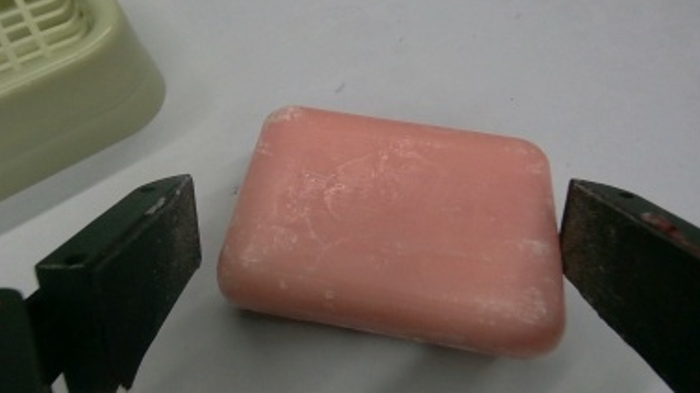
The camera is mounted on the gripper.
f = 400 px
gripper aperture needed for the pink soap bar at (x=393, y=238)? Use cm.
4.6 cm wide.

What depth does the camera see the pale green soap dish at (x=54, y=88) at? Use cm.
Roughly 11.0 cm from the viewpoint.

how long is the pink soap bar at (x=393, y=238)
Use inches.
around 2.6 in

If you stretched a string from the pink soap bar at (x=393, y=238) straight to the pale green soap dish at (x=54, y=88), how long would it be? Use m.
Around 0.101 m.

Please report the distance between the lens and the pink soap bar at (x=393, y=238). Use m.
Looks like 0.079 m.

